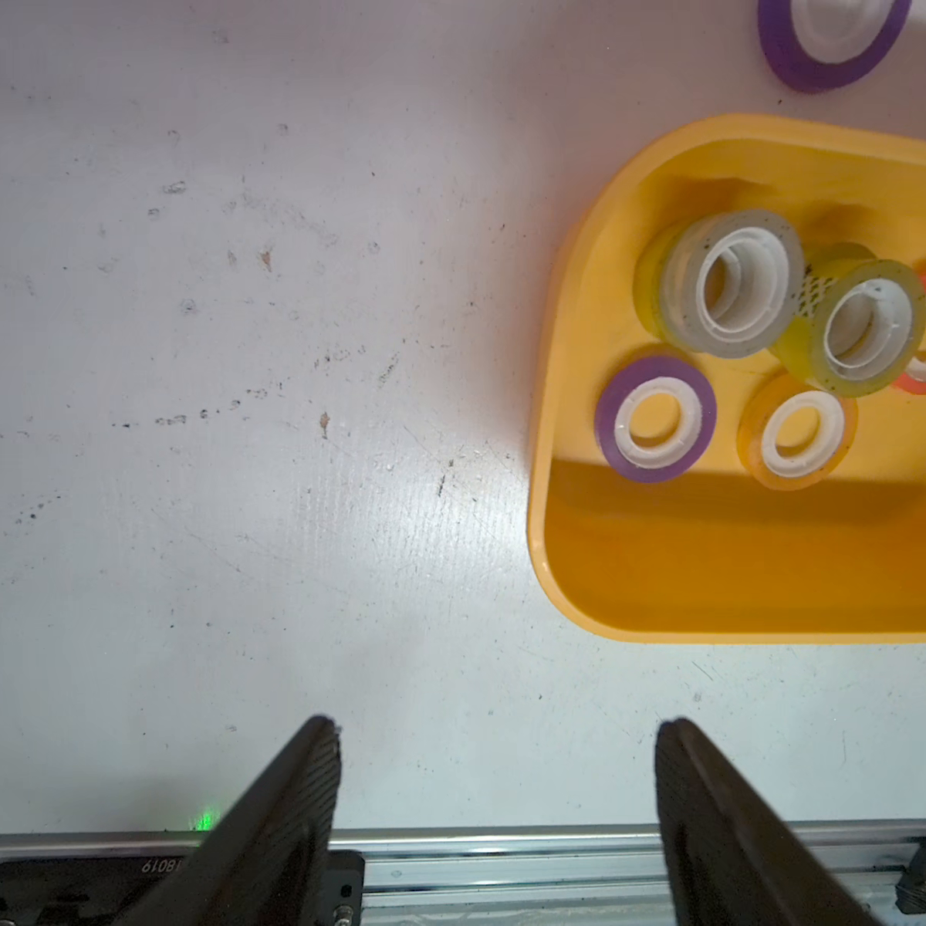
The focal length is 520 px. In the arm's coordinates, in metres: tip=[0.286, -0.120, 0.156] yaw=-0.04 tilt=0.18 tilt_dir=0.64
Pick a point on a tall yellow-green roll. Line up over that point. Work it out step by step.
Tall yellow-green roll: at (849, 342)
Where the gripper would land: (445, 460)
Offset right in the image: about 0.162 m
Offset up in the image: about 0.049 m
Image right, in the arm's axes = (cos(yaw), sin(yaw)) = (cos(-0.04), sin(-0.04)) = (0.999, -0.040)
Image up, in the arm's axes = (-sin(yaw), cos(yaw)) = (0.040, 0.999)
Move = offset right * image right + offset up * image up = 0.162 * (0.999, -0.040) + 0.049 * (0.040, 0.999) = (0.164, 0.042) m
Target = tip + move = (0.286, -0.120) + (0.164, 0.042) = (0.450, -0.078) m
Distance to move = sqrt(0.164^2 + 0.042^2) = 0.169 m
Lined up already (within 0.02 m)? 0.169 >= 0.02, so no
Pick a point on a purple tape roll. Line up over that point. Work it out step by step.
Purple tape roll: at (659, 374)
Where the gripper would land: (445, 460)
Offset right in the image: about 0.089 m
Offset up in the image: about 0.036 m
Image right, in the arm's axes = (cos(yaw), sin(yaw)) = (cos(-0.04), sin(-0.04)) = (0.999, -0.040)
Image up, in the arm's axes = (-sin(yaw), cos(yaw)) = (0.040, 0.999)
Move = offset right * image right + offset up * image up = 0.089 * (0.999, -0.040) + 0.036 * (0.040, 0.999) = (0.090, 0.032) m
Target = tip + move = (0.286, -0.120) + (0.090, 0.032) = (0.376, -0.088) m
Distance to move = sqrt(0.090^2 + 0.032^2) = 0.096 m
Lined up already (within 0.02 m)? 0.096 >= 0.02, so no
